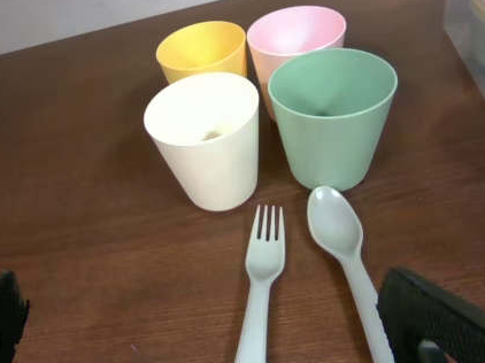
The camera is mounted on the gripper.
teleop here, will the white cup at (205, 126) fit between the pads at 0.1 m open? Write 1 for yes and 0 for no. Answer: 1
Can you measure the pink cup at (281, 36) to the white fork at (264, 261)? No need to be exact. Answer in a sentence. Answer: Between the pink cup at (281, 36) and the white fork at (264, 261), the distance is 0.19 m.
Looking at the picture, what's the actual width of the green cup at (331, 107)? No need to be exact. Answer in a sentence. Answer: The width of the green cup at (331, 107) is 0.07 m.
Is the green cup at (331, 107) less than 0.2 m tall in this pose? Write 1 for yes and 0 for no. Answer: 1
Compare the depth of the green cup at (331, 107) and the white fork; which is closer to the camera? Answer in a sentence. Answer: Of the green cup at (331, 107) and the white fork, the one in front from the camera's view is the white fork.
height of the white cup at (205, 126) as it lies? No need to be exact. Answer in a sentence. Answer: In this pose, the height of the white cup at (205, 126) is 0.08 m.
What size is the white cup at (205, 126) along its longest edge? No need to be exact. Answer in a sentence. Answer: Lengthwise, the white cup at (205, 126) comes in at around 0.10 m.
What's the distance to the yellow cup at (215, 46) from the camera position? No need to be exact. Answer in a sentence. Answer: Relative to the camera, the yellow cup at (215, 46) sits at a depth of 0.34 m.
